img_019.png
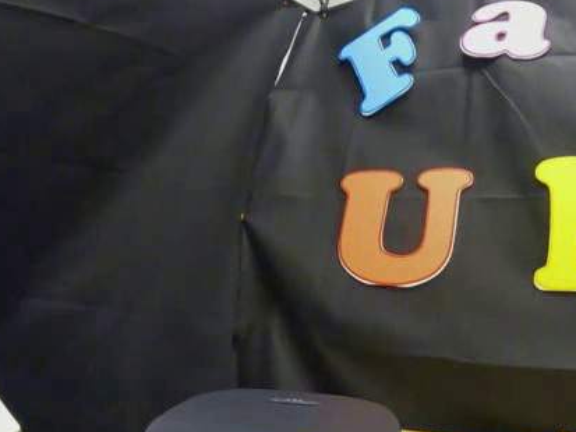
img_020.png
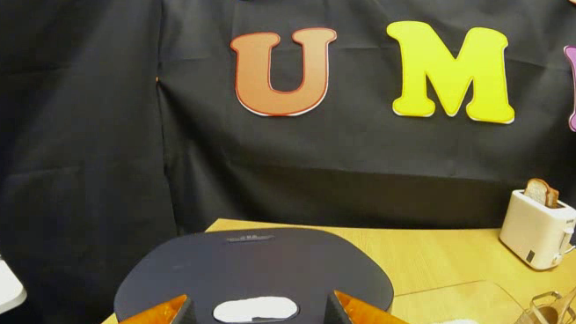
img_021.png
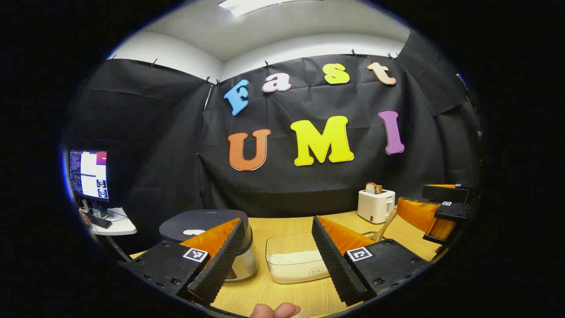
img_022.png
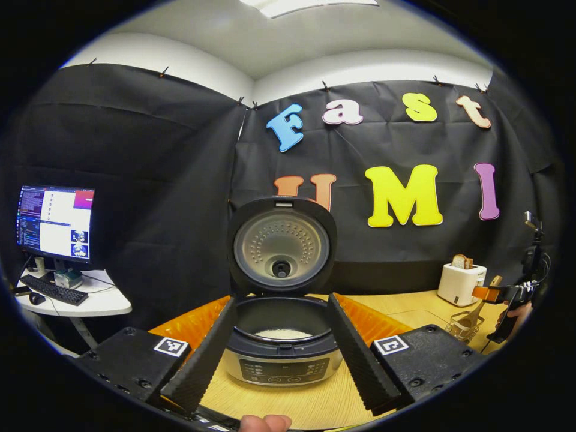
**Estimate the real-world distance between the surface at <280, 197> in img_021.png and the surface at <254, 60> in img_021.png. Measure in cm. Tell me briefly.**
That's roughly 179.8 centimeters.

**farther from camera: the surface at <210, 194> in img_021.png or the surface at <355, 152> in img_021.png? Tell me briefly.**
The surface at <210, 194> in img_021.png lies farther out.

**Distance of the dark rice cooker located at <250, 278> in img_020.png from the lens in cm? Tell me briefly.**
About 19.9 centimeters from the camera.

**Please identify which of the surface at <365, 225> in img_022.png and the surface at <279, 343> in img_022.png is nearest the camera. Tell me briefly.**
That would be the surface at <279, 343> in img_022.png.

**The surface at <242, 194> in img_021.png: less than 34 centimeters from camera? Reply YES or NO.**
NO

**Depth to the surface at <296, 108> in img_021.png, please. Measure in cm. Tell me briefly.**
Somewhere near 80.7 centimeters.

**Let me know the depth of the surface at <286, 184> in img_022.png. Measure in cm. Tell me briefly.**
Estimated at 97.4 centimeters.

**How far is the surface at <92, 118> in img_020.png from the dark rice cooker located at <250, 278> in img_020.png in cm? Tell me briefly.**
That's roughly 78.6 centimeters.

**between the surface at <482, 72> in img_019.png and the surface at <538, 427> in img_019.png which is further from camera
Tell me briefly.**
The surface at <482, 72> in img_019.png is further.

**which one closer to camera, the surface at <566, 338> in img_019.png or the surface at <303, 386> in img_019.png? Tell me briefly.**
The surface at <566, 338> in img_019.png sits closer.

